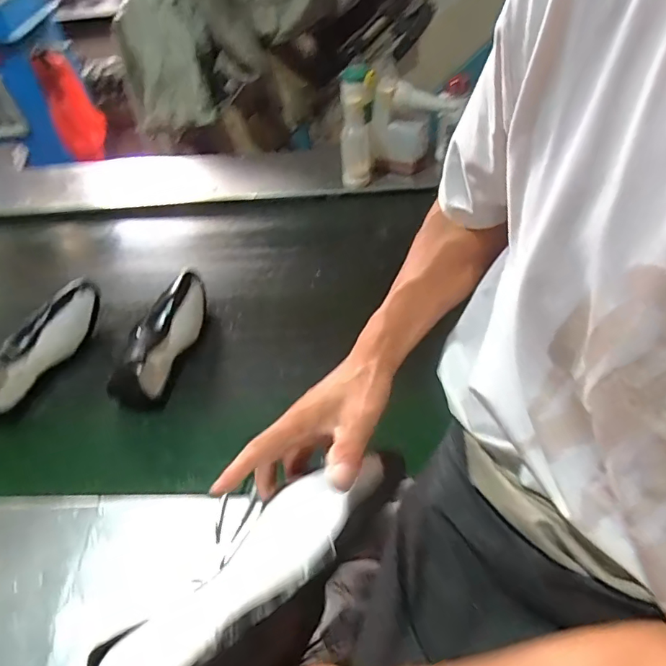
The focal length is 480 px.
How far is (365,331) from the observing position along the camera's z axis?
1.451 feet

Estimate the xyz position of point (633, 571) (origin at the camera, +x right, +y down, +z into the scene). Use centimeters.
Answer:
(20.8, 16.6, 33.3)

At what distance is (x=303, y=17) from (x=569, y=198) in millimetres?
1371

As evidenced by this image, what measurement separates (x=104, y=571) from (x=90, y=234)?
2.713ft

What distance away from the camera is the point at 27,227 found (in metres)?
1.198

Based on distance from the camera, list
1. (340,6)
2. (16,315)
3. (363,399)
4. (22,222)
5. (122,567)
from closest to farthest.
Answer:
(363,399), (122,567), (16,315), (22,222), (340,6)

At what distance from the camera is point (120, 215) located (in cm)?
122.2

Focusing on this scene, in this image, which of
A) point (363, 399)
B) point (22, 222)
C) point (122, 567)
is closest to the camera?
point (363, 399)

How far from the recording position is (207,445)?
794 millimetres

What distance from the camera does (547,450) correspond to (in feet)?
1.124

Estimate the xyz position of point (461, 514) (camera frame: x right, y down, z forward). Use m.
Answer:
(0.116, 0.164, 0.433)

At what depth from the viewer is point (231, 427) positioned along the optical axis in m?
0.813

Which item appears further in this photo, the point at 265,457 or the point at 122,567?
the point at 122,567

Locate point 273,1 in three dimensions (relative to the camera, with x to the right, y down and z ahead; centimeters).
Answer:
(-16.2, -90.2, 130.3)

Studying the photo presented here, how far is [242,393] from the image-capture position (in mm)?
861

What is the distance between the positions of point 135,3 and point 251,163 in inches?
28.00

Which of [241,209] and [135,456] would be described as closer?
[135,456]

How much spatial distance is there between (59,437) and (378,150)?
0.931 meters

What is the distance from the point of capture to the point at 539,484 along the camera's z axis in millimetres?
369

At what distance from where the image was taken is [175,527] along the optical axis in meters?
0.656

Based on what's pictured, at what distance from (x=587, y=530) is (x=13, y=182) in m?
1.481

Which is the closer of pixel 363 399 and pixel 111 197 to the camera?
pixel 363 399

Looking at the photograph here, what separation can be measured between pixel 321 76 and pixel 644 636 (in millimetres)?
1583
